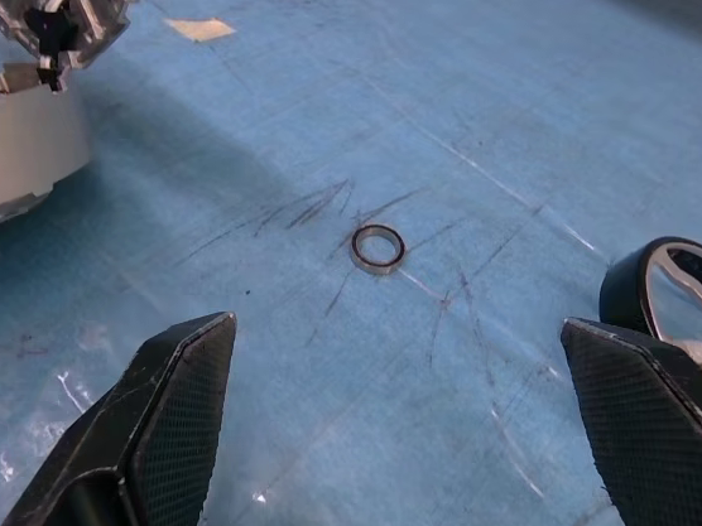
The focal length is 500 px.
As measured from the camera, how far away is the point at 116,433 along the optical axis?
0.062 metres

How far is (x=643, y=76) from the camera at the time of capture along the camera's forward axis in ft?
1.071

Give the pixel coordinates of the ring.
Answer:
(376, 247)

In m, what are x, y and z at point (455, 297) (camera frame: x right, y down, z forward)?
(0.037, 0.012, 0.177)

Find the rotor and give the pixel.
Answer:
(690, 299)

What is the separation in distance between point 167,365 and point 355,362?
0.286 feet

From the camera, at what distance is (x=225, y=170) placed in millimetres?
196

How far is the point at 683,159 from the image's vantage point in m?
0.269

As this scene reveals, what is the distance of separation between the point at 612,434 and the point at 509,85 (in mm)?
238

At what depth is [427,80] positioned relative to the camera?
265 millimetres

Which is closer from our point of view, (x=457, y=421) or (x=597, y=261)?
(x=457, y=421)

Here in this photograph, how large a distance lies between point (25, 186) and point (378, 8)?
0.251 metres

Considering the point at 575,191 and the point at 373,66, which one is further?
the point at 373,66

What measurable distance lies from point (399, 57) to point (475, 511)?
0.231 meters

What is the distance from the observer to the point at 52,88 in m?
0.143

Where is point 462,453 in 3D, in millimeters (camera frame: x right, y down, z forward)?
(32, 55, 142)

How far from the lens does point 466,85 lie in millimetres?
269

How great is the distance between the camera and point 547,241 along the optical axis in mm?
203

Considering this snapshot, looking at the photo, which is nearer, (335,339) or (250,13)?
(335,339)
